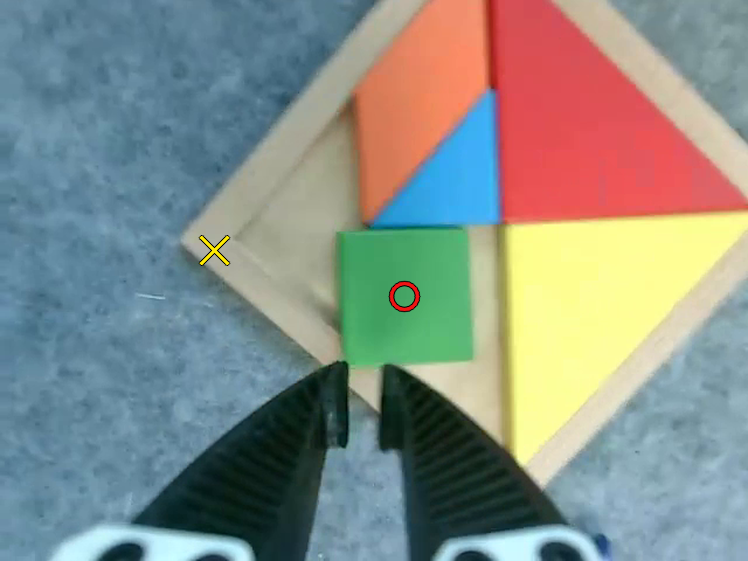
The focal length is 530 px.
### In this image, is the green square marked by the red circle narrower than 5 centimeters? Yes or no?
yes

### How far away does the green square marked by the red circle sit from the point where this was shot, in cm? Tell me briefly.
Estimated at 14.2 centimeters.

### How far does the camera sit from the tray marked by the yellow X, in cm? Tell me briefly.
Approximately 14.1 centimeters.

